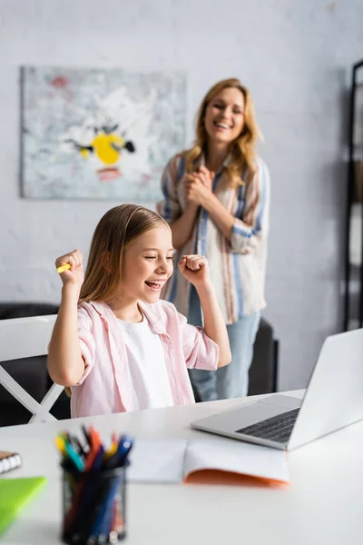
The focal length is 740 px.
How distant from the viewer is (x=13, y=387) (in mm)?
1470

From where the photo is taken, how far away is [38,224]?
138 inches

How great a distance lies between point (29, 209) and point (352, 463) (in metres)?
2.67

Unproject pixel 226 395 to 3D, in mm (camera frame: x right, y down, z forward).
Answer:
(143, 393, 2371)

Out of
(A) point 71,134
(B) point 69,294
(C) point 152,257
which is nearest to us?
(B) point 69,294

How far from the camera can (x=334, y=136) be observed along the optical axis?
149 inches

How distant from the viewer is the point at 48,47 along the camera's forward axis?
3.43 meters

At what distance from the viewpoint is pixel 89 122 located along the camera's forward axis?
3.48 metres

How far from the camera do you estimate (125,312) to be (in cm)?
152

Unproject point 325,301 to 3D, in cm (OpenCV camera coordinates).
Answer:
(74, 15, 385)

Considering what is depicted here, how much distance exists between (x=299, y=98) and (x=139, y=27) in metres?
0.86

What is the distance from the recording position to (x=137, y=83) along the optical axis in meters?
3.52

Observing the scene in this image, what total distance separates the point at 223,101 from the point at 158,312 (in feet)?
3.39

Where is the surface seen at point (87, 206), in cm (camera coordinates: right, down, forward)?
(-45, -32, 356)

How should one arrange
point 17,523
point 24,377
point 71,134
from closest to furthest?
point 17,523, point 24,377, point 71,134

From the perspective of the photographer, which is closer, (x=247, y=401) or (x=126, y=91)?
(x=247, y=401)

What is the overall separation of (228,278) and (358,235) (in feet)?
4.86

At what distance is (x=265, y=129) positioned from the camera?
12.1 ft

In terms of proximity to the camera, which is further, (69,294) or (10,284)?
(10,284)

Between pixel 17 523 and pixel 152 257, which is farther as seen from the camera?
pixel 152 257

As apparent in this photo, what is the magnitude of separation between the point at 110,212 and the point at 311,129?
7.93 feet

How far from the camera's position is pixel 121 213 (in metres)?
1.54

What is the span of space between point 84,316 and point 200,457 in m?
0.50
